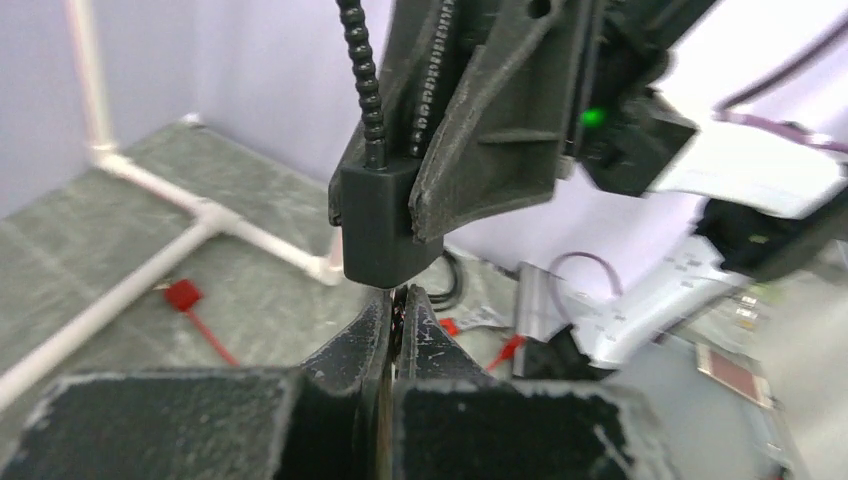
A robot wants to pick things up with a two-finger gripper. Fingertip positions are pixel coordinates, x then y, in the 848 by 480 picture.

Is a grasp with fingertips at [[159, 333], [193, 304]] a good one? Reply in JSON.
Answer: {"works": false, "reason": "finger_hits_object"}

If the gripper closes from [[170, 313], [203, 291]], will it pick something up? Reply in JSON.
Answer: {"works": true}

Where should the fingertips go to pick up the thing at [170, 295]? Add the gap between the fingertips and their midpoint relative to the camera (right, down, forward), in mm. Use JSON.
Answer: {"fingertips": [[159, 314], [202, 282]], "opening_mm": 67, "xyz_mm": [-309, 71, 550]}

